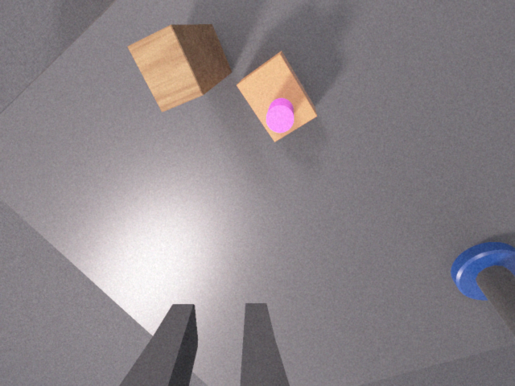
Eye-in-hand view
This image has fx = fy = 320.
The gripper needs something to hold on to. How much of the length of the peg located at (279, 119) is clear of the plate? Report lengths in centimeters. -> 3.2 centimeters
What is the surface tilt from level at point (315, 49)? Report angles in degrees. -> 0°
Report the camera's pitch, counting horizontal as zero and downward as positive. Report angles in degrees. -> 61°
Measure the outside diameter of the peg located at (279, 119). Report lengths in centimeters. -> 2.6 centimeters
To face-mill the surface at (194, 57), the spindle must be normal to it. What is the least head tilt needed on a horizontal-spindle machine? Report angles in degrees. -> 0°
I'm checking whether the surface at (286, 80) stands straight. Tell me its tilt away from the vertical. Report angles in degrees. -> 90°
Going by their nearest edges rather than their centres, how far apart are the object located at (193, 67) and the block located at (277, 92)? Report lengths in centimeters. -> 1.3 centimeters
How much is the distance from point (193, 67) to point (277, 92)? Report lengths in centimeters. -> 10.8 centimeters
